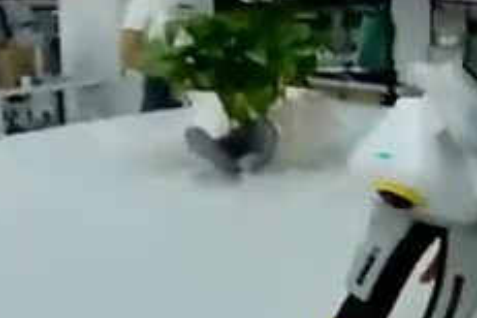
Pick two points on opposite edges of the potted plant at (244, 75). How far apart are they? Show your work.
True span ≈ 26.0 cm
Opposite edges: (213, 15), (278, 138)
Span in the image = √((278 − 213)² + (138 − 15)²) = 139 px
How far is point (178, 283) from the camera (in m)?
0.418
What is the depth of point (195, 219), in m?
0.575
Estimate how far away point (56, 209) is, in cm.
61.8
